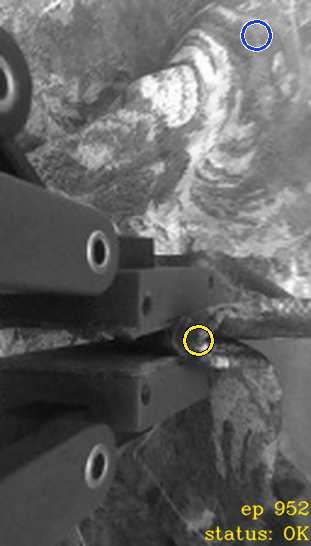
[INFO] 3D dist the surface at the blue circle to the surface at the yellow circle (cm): 12.6
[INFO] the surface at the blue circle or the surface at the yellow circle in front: surface at the yellow circle
